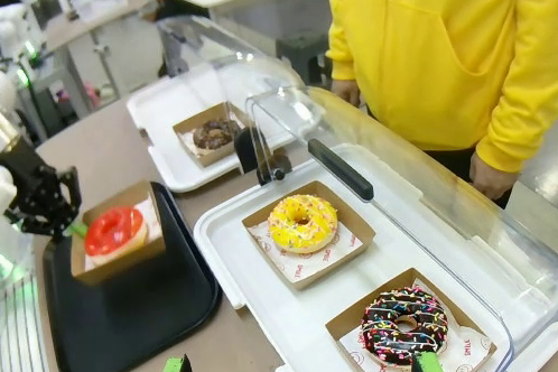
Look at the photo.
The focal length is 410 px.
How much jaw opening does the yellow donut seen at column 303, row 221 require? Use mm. 96
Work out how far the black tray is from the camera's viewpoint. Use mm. 542
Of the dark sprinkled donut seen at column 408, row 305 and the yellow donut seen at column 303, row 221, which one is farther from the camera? yellow donut
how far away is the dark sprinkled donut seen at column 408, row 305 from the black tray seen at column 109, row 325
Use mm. 426
